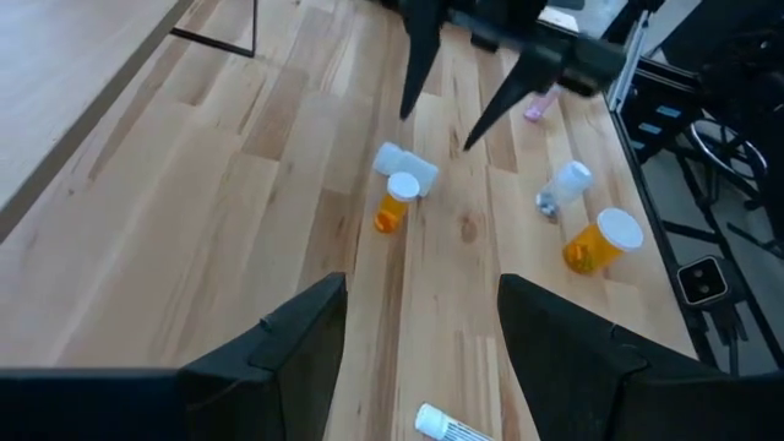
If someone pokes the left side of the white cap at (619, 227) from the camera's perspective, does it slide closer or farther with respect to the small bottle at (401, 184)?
Farther

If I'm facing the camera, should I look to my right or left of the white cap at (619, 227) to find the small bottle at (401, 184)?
Right

